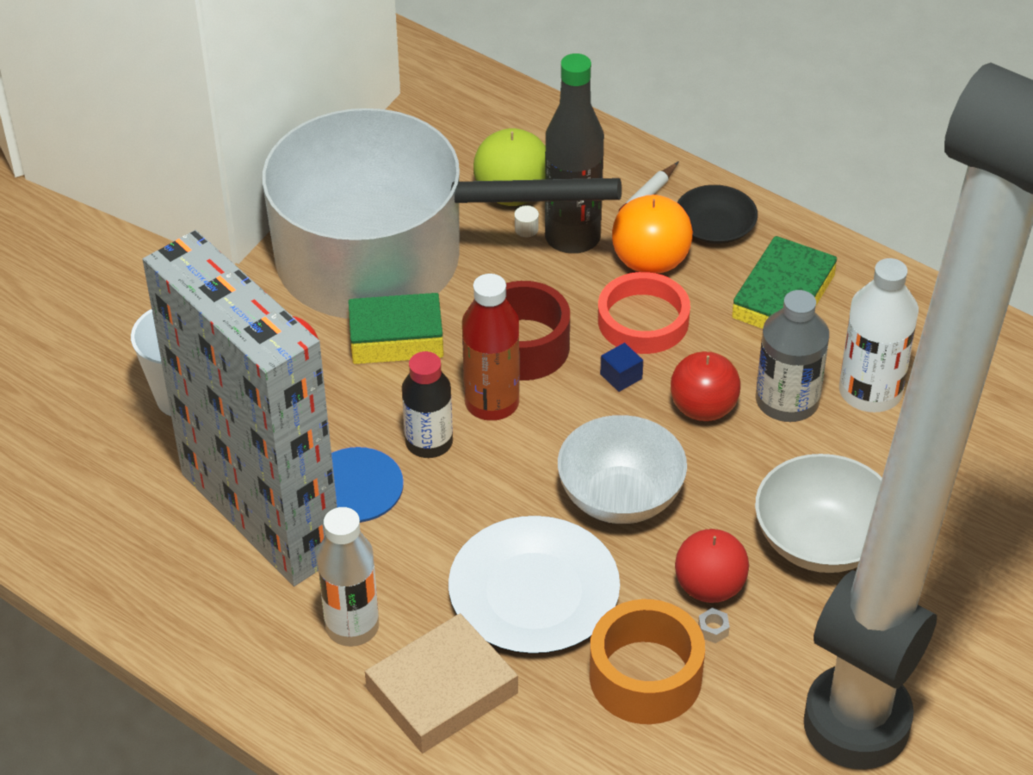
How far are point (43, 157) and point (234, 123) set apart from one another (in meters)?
0.278

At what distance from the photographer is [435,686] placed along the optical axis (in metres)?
1.863

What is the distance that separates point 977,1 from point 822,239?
160.0cm

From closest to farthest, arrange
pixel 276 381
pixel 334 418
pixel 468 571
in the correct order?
1. pixel 276 381
2. pixel 468 571
3. pixel 334 418

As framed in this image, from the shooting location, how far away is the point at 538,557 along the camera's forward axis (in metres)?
1.990

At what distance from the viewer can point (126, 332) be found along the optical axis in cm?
219.5

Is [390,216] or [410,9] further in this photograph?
[410,9]

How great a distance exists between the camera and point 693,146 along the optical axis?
11.381 ft

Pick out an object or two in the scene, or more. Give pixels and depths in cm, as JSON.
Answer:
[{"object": "nut", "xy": [717, 619], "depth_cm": 193.8}, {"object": "cube", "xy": [621, 367], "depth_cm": 211.7}]

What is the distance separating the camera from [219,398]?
73.85 inches

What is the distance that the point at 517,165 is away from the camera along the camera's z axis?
226.4 cm

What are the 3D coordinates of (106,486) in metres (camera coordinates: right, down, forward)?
(-0.392, 0.095, 2.056)

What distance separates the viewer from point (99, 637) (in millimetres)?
1936

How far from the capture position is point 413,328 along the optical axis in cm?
214.6

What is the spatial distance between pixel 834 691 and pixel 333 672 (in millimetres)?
440

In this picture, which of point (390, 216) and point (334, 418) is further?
point (390, 216)

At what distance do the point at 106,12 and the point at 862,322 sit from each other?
787 millimetres

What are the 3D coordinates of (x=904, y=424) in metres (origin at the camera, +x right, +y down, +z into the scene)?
(0.290, 0.027, 1.613)
